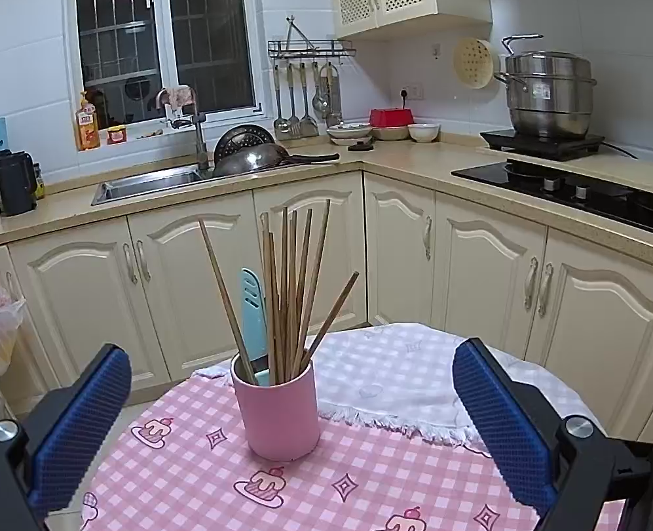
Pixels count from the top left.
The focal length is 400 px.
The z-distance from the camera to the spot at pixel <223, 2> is 1.61 meters.
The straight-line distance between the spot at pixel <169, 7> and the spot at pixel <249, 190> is 1.06 meters.
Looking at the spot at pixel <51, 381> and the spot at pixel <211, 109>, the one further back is the spot at pixel <211, 109>.
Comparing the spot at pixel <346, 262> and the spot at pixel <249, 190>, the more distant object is the spot at pixel <346, 262>.
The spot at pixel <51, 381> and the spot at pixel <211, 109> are 1.41 meters apart.
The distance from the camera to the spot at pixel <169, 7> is 1.50 meters.
